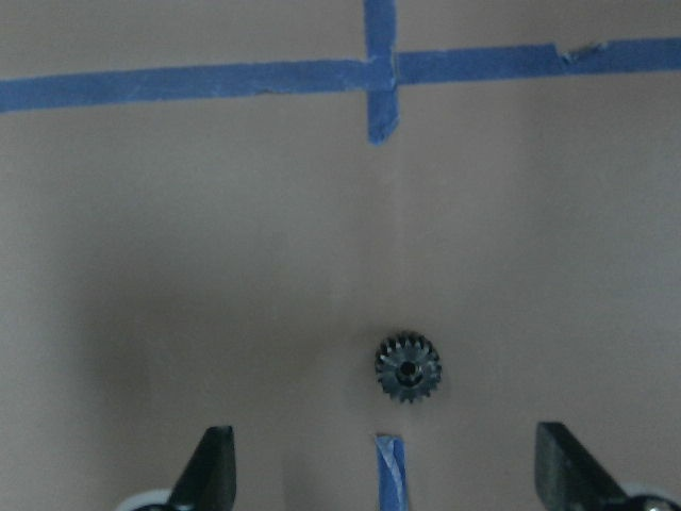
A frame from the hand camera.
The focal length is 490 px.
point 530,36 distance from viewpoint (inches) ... 6
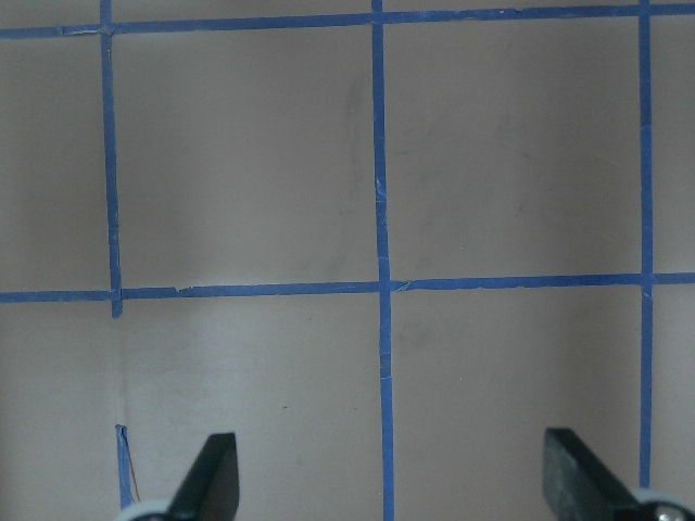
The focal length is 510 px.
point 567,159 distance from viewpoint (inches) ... 18
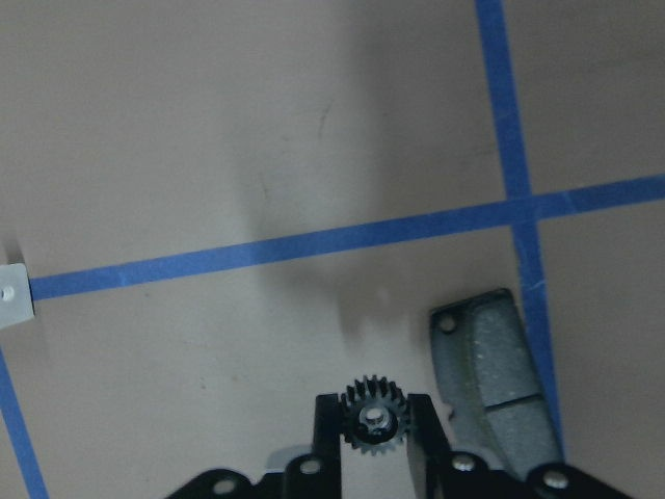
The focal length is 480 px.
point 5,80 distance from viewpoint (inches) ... 8
